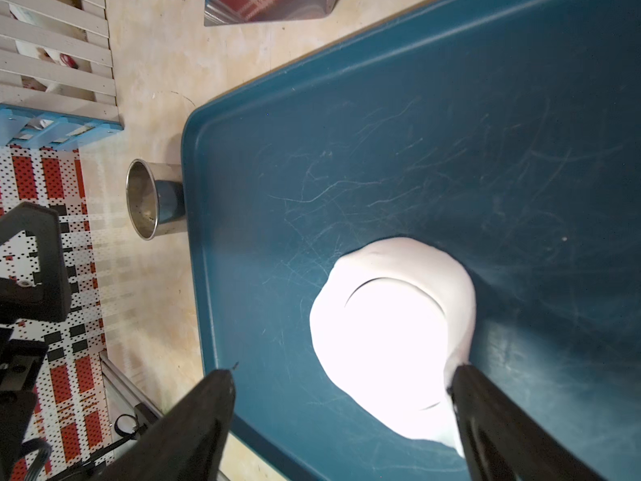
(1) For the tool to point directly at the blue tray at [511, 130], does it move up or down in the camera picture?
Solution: Up
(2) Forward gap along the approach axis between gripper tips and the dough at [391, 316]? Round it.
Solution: 5 cm
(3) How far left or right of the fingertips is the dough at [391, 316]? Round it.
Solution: 3 cm to the right
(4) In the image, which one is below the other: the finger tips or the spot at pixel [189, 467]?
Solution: The spot at pixel [189, 467]
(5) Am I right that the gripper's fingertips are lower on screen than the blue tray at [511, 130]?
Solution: Yes
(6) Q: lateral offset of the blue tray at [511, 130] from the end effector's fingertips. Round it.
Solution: 7 cm to the right
